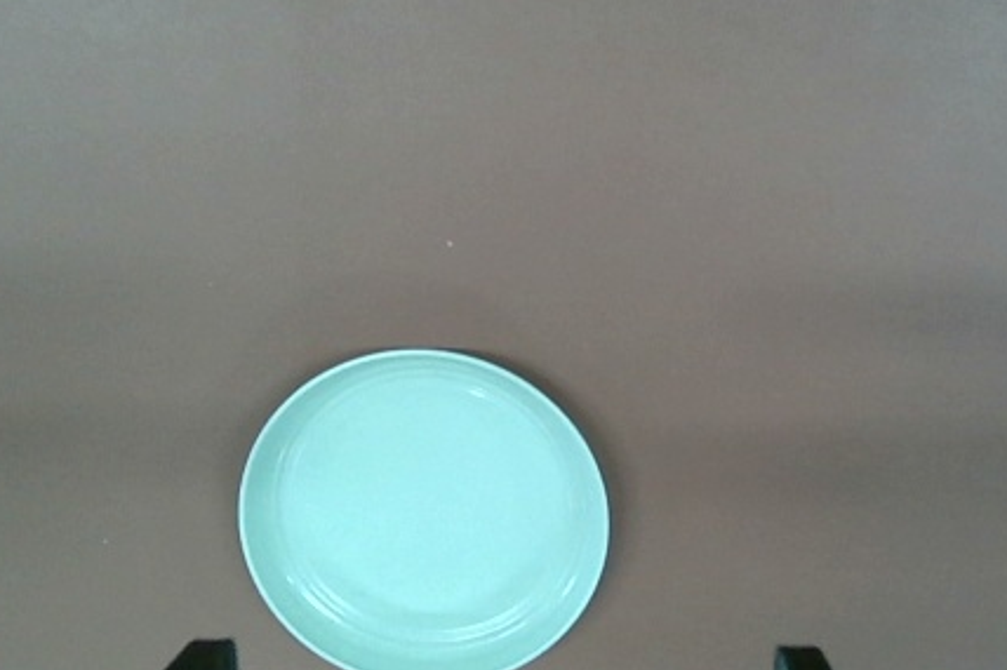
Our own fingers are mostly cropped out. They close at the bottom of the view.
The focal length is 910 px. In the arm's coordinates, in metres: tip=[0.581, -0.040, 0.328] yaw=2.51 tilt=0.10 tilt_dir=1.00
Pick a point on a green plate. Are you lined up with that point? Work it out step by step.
Green plate: at (427, 520)
Going straight down, the gripper lands at: (544, 315)
Error right in the picture ~ -0.067 m
Error up in the picture ~ -0.116 m
Picture right, in the arm's axes = (cos(yaw), sin(yaw)) = (cos(2.51), sin(2.51)) = (-0.807, 0.590)
Picture up, in the arm's axes = (-sin(yaw), cos(yaw)) = (-0.590, -0.807)
Move = error right * picture right + error up * picture up = -0.067 * (-0.807, 0.590) + (-0.116) * (-0.590, -0.807) = (0.123, 0.054) m
New position = tip + move = (0.581, -0.040) + (0.123, 0.054) = (0.704, 0.014) m
Distance to move = sqrt(0.123**2 + 0.054**2) = 0.134 m
Lined up (within 0.02 m)? 0.134 >= 0.02, so no
